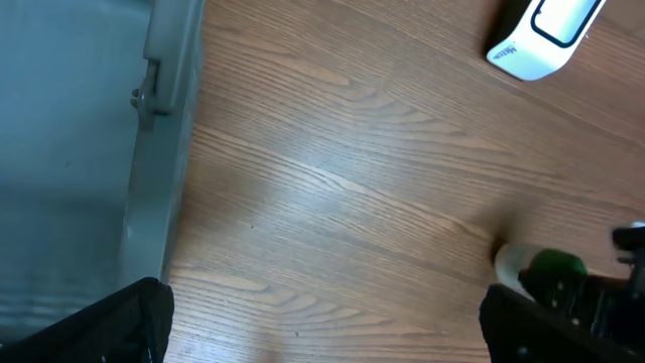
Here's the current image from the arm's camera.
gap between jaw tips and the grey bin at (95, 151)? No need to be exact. approx. 37cm
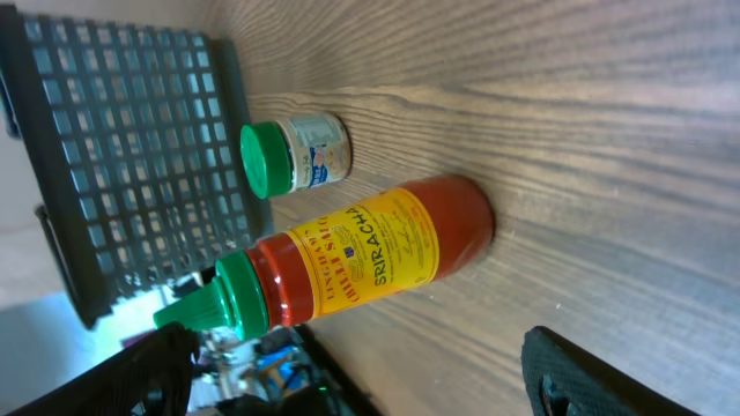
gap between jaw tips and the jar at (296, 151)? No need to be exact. approx. 24cm
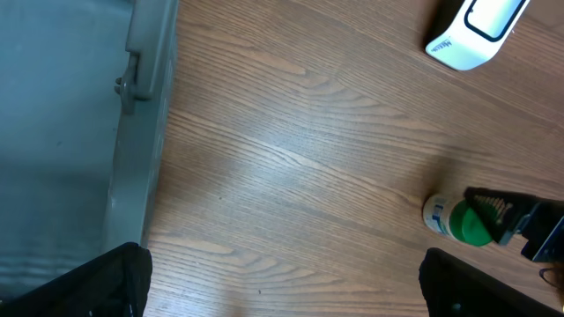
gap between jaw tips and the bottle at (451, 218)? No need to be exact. approx. 41cm
